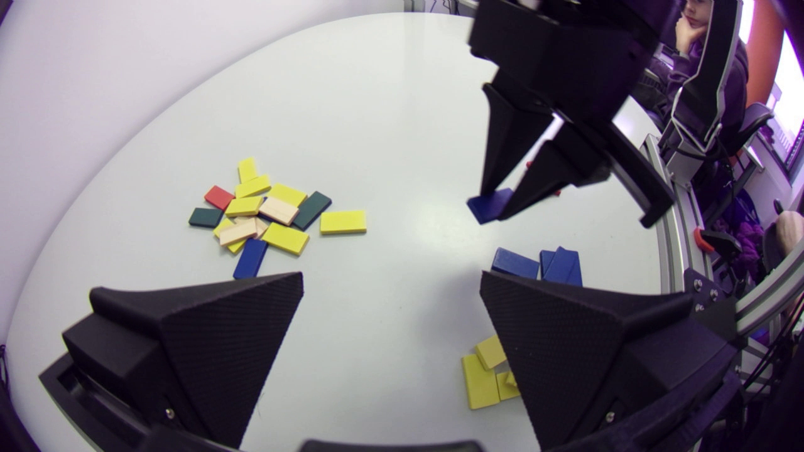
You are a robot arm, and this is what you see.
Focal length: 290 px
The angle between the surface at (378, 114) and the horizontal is 0 deg.
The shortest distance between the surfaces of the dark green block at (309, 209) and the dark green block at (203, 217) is 8.7 centimetres.
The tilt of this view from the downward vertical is 35 deg.
